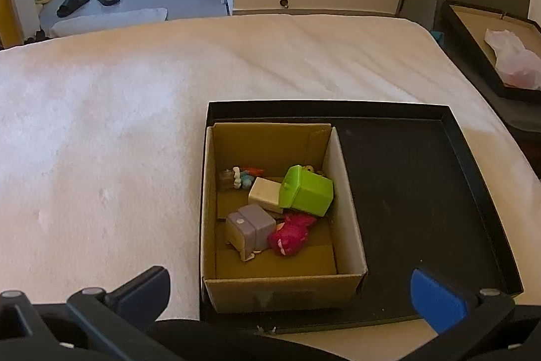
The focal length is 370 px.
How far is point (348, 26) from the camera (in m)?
0.84
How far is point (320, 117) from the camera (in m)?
0.59
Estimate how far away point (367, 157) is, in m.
0.55
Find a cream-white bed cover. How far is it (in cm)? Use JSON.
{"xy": [47, 158], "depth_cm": 49.0}
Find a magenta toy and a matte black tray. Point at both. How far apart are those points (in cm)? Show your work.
Magenta toy: at (292, 239), depth: about 40.2 cm
Matte black tray: at (415, 198), depth: about 50.8 cm
Offset across the image: about 18.1 cm
Depth offset = 50.8 - 40.2 = 10.6 cm
Total distance = sqrt(offset across the image^2 + depth offset^2) = sqrt(18.1^2 + 10.6^2) = 21.0 cm
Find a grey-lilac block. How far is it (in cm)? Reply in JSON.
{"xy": [250, 229], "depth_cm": 39.4}
